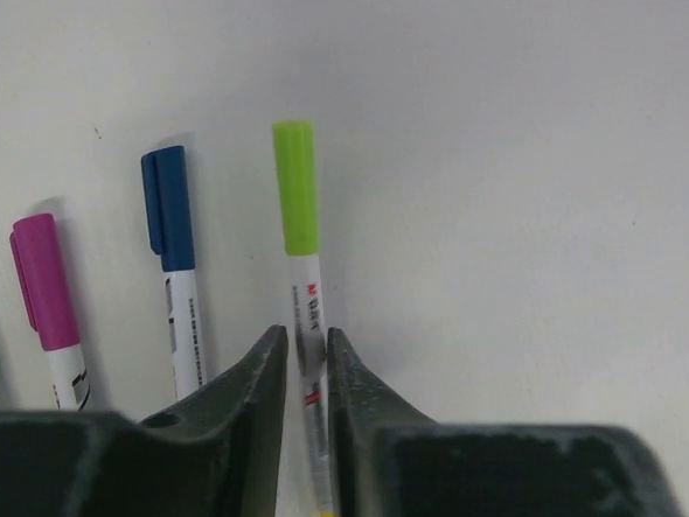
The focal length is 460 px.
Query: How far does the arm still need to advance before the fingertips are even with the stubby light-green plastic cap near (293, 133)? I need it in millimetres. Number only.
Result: 56
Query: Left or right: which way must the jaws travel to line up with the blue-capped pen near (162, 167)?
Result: left
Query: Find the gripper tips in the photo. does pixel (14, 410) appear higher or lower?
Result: lower
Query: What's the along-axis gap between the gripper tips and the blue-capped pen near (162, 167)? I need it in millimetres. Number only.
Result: 41
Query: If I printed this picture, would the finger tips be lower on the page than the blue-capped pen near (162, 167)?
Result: yes
